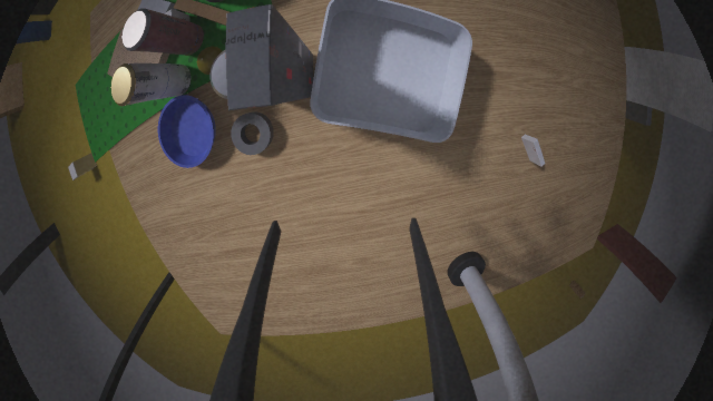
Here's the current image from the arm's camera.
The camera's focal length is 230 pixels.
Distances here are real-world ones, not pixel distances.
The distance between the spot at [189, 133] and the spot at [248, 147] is 0.123 m.
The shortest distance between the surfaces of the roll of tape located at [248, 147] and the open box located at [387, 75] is 0.073 m.
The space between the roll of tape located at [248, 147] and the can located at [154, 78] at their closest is 0.109 m.
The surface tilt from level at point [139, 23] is 1°.
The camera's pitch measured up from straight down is 27°.
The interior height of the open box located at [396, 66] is 0.060 m.
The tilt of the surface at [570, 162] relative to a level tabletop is 0°.
